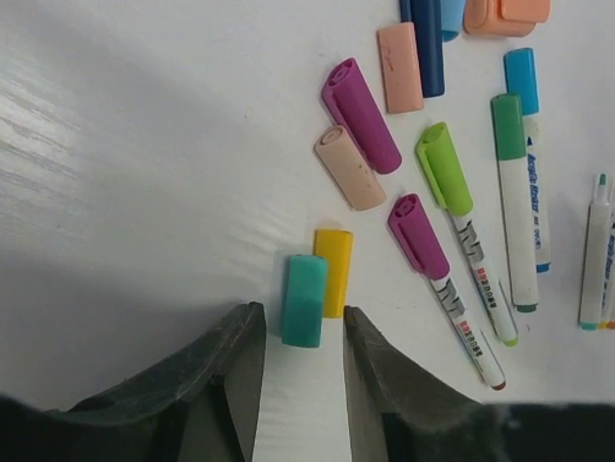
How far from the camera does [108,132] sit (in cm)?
11.9

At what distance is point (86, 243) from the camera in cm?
11.9

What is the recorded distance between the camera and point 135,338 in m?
0.129

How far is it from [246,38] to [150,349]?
0.303 feet

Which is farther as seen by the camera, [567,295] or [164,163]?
[567,295]

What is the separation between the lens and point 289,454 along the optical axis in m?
0.172

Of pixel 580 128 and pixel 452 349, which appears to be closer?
pixel 452 349

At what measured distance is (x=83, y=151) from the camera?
11.6 centimetres

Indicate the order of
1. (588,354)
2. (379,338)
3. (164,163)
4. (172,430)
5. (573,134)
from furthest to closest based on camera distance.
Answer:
(588,354)
(573,134)
(164,163)
(379,338)
(172,430)

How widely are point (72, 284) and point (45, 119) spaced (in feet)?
0.128

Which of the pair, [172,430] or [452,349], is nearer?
[172,430]

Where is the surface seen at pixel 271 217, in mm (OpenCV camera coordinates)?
(-11, -4, 154)

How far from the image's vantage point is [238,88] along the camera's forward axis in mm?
141

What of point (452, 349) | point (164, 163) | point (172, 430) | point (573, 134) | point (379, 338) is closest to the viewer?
point (172, 430)

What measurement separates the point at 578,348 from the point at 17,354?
365 millimetres

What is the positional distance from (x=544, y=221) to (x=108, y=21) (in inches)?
9.21

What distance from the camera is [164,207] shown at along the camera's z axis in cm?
13.1

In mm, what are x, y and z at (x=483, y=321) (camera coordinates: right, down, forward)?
(93, 48, 249)

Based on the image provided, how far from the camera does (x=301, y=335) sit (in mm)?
157

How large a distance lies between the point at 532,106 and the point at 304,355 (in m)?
0.166

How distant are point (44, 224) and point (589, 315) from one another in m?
0.358

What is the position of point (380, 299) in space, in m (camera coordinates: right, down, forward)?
(0.030, 0.028, 0.193)

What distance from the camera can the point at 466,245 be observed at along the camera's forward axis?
220 millimetres
